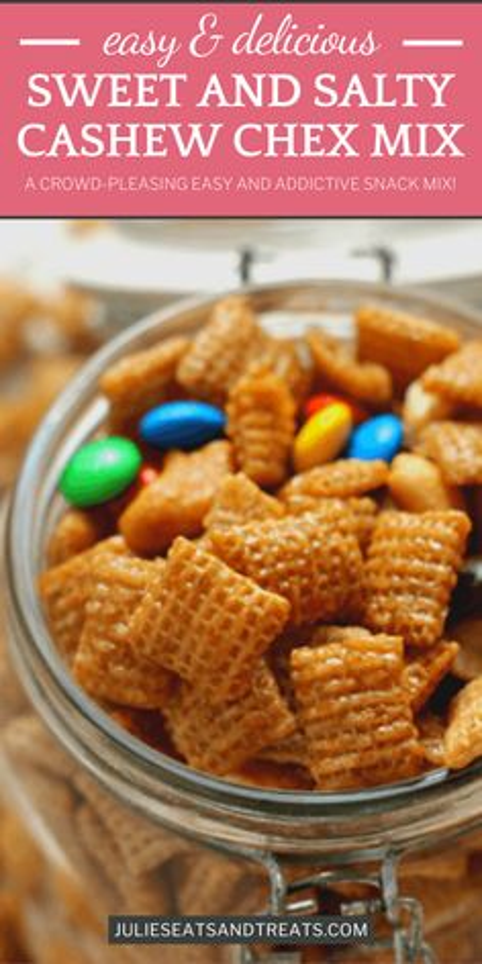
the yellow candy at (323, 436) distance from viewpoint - 268mm
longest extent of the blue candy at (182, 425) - 14mm
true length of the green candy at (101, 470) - 14mm
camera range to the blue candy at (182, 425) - 275mm
